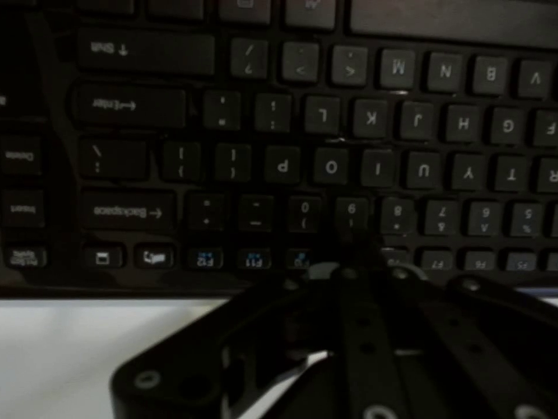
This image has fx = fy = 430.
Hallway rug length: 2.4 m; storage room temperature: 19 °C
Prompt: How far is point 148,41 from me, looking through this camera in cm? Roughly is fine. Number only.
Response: 15

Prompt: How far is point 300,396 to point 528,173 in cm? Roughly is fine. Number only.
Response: 15

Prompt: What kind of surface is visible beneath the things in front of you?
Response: It's a plain white or pale surface.

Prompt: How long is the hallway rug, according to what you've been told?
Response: 2.4 m

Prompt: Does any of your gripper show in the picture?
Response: Yes, at the bottom.

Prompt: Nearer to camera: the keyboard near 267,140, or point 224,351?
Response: point 224,351

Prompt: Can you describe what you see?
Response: A black computer keyboard appears upside down on a white surface, with my dark gripper reaching in from the bottom edge.

